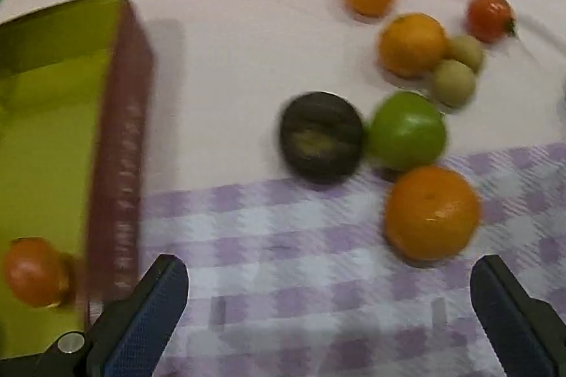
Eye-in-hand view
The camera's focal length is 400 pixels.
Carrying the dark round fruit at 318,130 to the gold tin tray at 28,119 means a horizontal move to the left in the frame.
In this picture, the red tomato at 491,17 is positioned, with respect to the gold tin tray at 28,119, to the right.
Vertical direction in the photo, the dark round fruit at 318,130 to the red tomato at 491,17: up.
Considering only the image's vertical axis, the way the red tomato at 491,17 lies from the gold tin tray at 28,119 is up.
